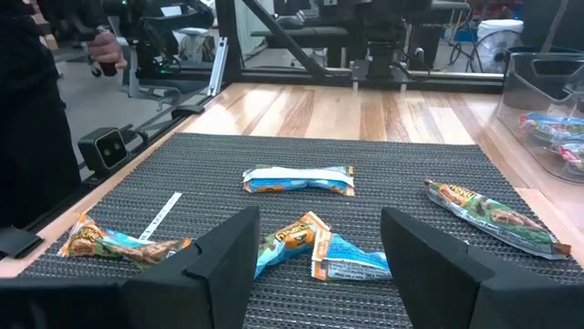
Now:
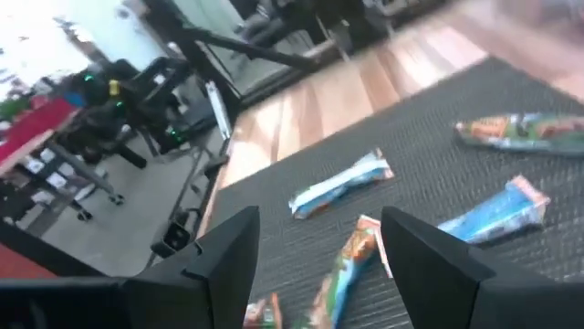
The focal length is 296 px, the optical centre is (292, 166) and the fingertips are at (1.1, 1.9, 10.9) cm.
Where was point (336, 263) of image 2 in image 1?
[265, 240]
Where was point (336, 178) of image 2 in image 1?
[301, 171]
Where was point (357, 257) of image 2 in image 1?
[289, 243]
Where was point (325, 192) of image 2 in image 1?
[285, 178]
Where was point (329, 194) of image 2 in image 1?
[288, 181]
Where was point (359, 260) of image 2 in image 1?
[290, 247]
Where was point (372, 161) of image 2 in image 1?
[342, 174]
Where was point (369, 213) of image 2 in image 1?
[316, 214]
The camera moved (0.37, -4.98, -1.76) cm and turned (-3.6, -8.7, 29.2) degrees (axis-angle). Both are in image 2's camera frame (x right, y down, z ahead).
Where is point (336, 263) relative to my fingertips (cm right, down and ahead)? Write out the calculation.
In image 1: (265, 240)
Lens distortion: small
Without the rotation = (265, 240) rotated by (3.6, 8.7, -29.2) degrees = (343, 214)
Shift in y = 214 - 263 = -49 px
Pixels from centre = 214 - 166 = 48 px
Depth = (focal length * move down - pixels from centre * move ahead) / shift = (296 * (-4.98) - 48 * (-1.76)) / (-49) = (-1474.08 - (-84.48)) / (-49) = -1389.6 / (-49) = 28.4 cm
Right of the camera = (x - centre x) * depth / focal length = (336 - 292) * 28.4 / 296 = 4.2 cm
Down from the camera = (y - centre y) * depth / focal length = (263 - 166) * 28.4 / 296 = 9.3 cm
From the fingertips = (right, down, depth) - fingertips = (4.2, 9.3, 28.4) - (1.1, 1.9, 10.9) = (3.1, 7.4, 17.5) cm
Would the fingertips close on that exact spot? no
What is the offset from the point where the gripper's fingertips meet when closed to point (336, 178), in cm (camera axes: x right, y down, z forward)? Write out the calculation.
In image 1: (301, 171)
Lens distortion: small
Without the rotation = (301, 171) rotated by (3.6, 8.7, -29.2) degrees = (341, 137)
Shift in y = 137 - 178 = -41 px
Pixels from centre = 137 - 166 = -29 px
Depth = (focal length * move down - pixels from centre * move ahead) / shift = (296 * (-4.98) - (-29) * (-1.76)) / (-41) = (-1474.08 - 51.04) / (-41) = -1525.12 / (-41) = 37.2 cm
Right of the camera = (x - centre x) * depth / focal length = (336 - 292) * 37.2 / 296 = 5.5 cm
Down from the camera = (y - centre y) * depth / focal length = (178 - 166) * 37.2 / 296 = 1.5 cm
From the fingertips = (right, down, depth) - fingertips = (5.5, 1.5, 37.2) - (1.1, 1.9, 10.9) = (4.4, -0.4, 26.3) cm
Would the fingertips close on that exact spot? no
